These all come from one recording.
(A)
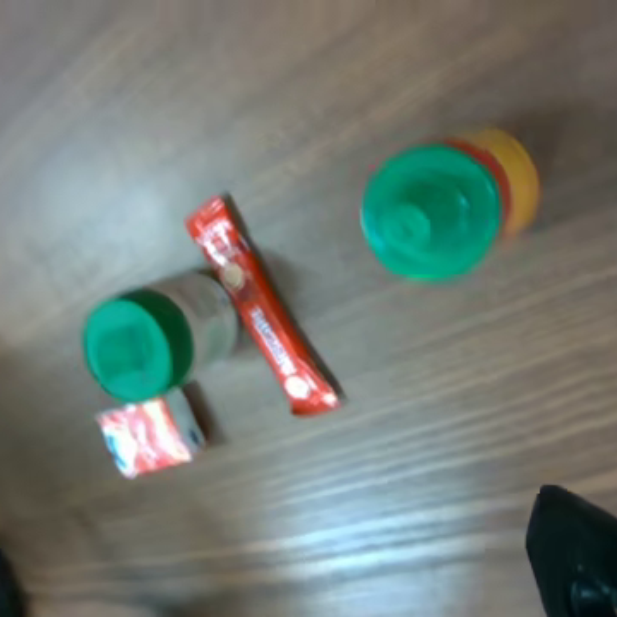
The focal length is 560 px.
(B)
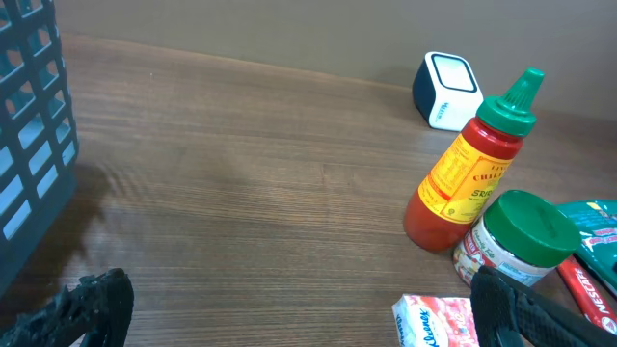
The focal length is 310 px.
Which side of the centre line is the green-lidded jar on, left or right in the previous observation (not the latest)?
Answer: Left.
